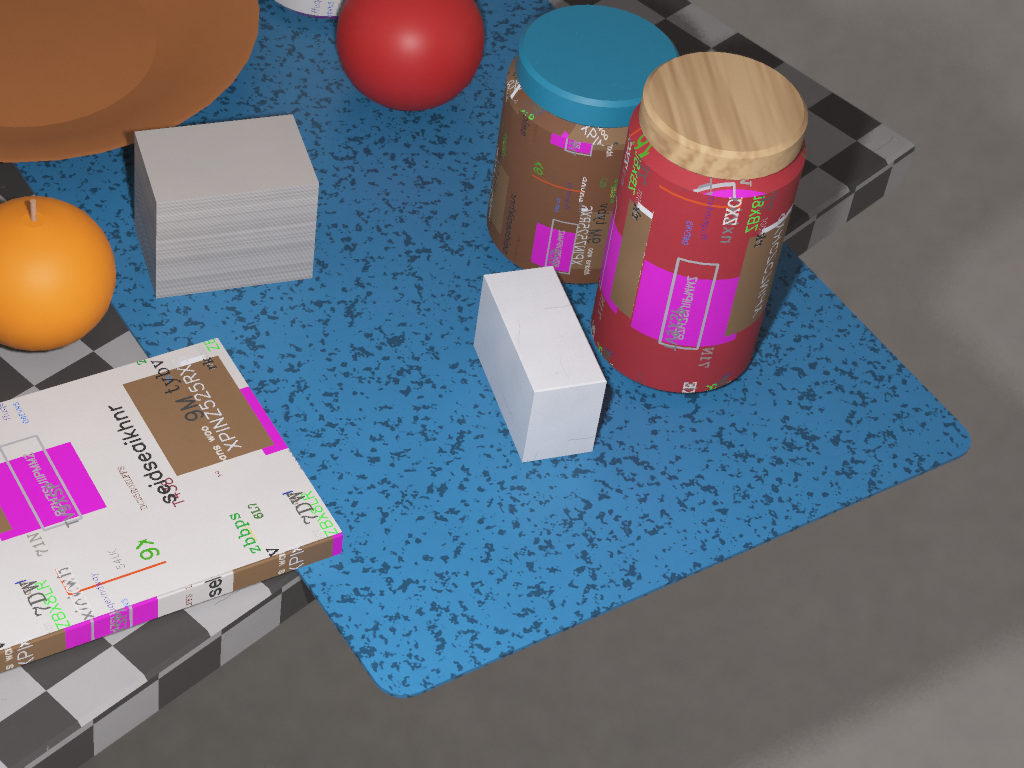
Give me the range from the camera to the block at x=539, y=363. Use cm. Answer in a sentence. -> From the lens, the block at x=539, y=363 is about 94.7 centimeters away.
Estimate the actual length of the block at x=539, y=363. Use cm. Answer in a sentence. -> In the real world, the longest dimension of the block at x=539, y=363 is about 8.4 centimeters.
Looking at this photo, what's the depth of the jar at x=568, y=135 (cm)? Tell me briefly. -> The scene depth at the jar at x=568, y=135 is 98.2 centimeters.
